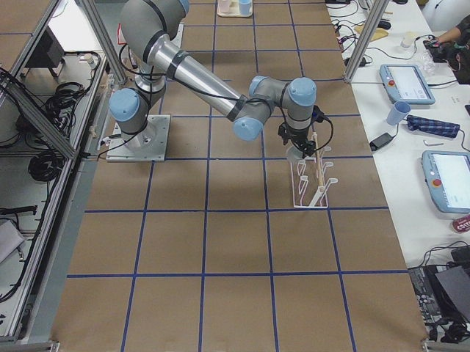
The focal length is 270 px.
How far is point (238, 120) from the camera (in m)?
0.733
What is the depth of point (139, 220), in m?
1.043
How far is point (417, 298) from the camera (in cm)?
91.6
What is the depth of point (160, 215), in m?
1.055
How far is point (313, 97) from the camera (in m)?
0.758
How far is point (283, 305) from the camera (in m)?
0.895
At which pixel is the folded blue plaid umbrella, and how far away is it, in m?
(426, 125), 1.309 m
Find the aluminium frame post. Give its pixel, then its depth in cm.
(374, 17), 111.3 cm
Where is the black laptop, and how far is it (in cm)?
(452, 282), 88.3 cm
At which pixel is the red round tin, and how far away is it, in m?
(460, 225), 1.052 m
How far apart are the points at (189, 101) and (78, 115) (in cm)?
131.4
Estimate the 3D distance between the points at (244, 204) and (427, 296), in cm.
69.5
